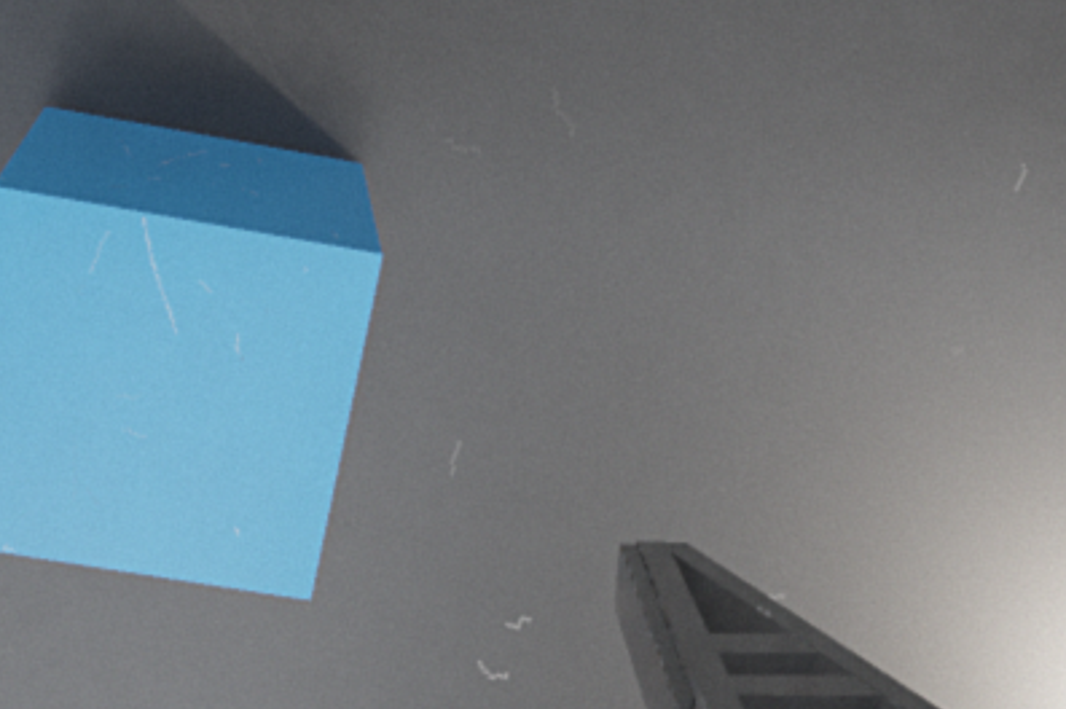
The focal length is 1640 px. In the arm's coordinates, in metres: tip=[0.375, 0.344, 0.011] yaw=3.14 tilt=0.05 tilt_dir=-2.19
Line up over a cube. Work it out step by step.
Cube: at (162, 353)
Where the gripper would land: (215, 271)
Offset right in the image: about -0.006 m
Offset up in the image: about -0.011 m
Image right, in the arm's axes = (cos(yaw), sin(yaw)) = (cos(3.14), sin(3.14)) = (-1.000, 0.002)
Image up, in the arm's axes = (-sin(yaw), cos(yaw)) = (-0.002, -1.000)
Move = offset right * image right + offset up * image up = -0.006 * (-1.000, 0.002) + (-0.011) * (-0.002, -1.000) = (0.006, 0.011) m
Goal = tip + move = (0.375, 0.344) + (0.006, 0.011) = (0.381, 0.355) m
Length of the move = sqrt(0.006^2 + 0.011^2) = 0.013 m
Lined up already (within 0.02 m)? 0.013 < 0.02, so yes
